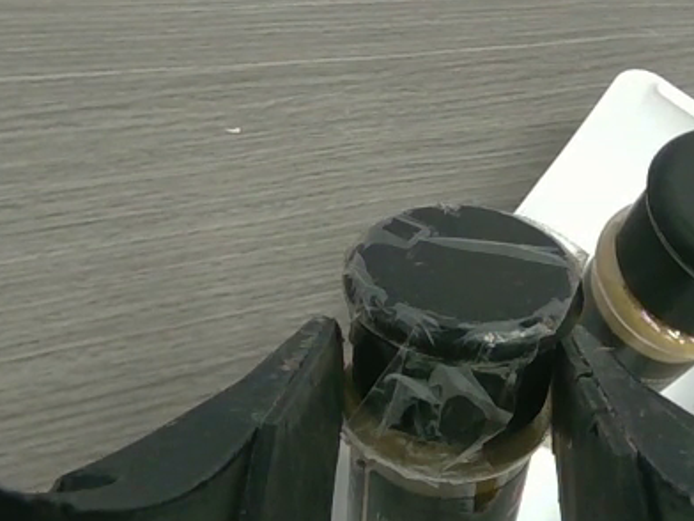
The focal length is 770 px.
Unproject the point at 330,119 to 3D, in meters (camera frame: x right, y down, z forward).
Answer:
(-0.005, -0.050, 0.275)

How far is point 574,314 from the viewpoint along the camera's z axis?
122 mm

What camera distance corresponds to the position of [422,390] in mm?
120

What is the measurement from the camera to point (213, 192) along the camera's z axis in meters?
0.254

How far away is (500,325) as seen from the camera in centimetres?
11.4

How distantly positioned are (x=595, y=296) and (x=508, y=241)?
5.4 cm

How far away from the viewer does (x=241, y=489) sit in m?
0.081

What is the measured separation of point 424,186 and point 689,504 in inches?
8.34

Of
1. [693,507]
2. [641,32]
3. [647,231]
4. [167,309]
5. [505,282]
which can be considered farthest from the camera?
[641,32]

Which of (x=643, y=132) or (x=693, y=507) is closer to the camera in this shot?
(x=693, y=507)

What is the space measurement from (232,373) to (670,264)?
0.128 m

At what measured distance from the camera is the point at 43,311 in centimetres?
22.7

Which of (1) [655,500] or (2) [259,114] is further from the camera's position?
(2) [259,114]

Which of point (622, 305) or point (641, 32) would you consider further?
point (641, 32)

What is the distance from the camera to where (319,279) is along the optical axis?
0.797 feet

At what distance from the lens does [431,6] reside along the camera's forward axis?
0.313 m

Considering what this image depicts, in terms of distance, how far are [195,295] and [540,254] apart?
0.132m

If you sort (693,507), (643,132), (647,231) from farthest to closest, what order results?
1. (643,132)
2. (647,231)
3. (693,507)

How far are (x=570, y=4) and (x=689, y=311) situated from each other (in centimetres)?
22.0

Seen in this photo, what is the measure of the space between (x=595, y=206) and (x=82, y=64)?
7.25 inches

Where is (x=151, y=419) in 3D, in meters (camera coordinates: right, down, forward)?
(-0.051, 0.042, 0.215)

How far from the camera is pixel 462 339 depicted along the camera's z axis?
113mm

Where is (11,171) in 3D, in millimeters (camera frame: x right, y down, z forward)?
(-101, -27, 248)
